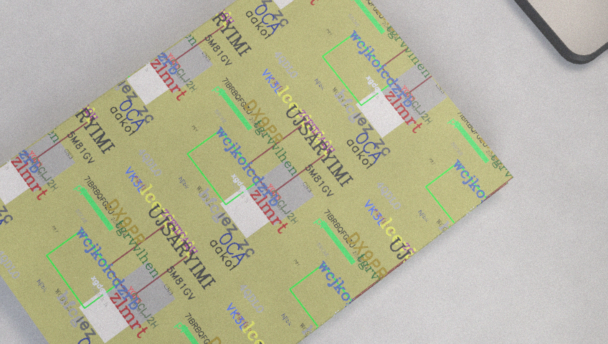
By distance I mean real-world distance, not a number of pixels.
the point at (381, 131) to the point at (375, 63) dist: 2.9 centimetres.
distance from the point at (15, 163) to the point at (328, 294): 13.8 centimetres.
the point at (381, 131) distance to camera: 48.1 centimetres.
